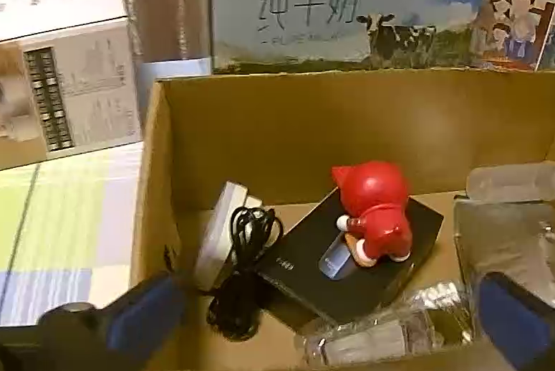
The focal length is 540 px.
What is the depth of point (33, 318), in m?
0.353
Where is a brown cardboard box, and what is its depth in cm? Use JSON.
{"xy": [273, 135], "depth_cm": 40.9}
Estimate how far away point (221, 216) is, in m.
0.365
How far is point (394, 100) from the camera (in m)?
0.415
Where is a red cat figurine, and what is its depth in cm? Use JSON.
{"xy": [373, 190], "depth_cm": 37.0}
